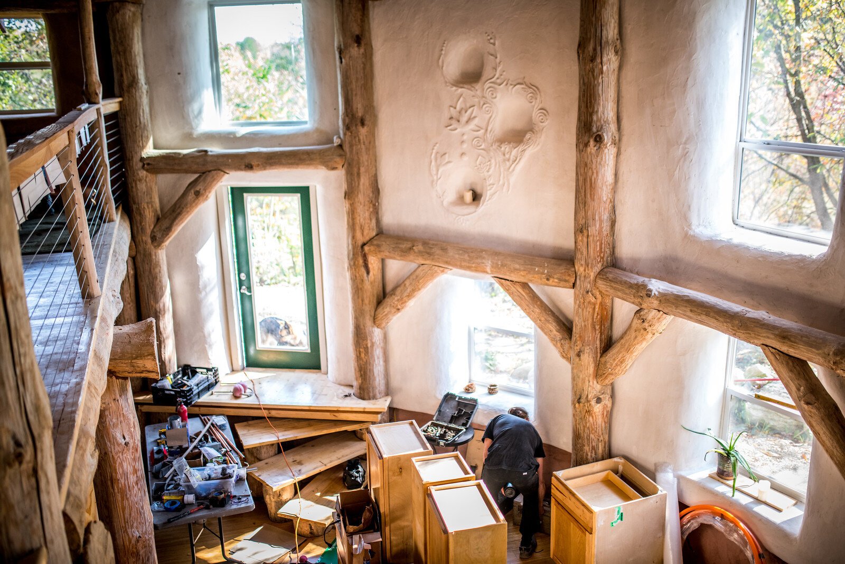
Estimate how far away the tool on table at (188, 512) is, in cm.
489.1
